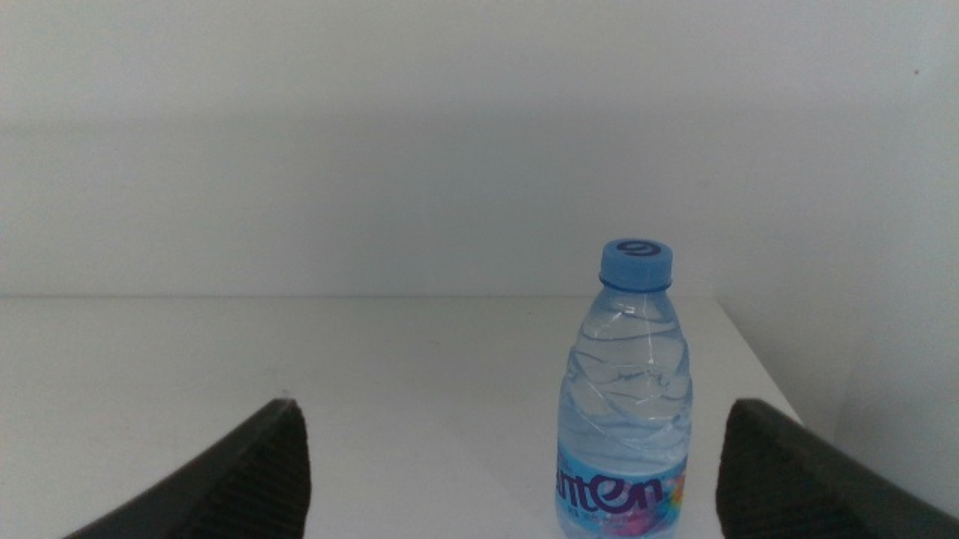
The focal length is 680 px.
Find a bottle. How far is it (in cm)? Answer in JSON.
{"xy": [627, 382], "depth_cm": 30.3}
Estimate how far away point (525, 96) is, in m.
0.571
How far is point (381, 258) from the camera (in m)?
0.637
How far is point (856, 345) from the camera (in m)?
0.652
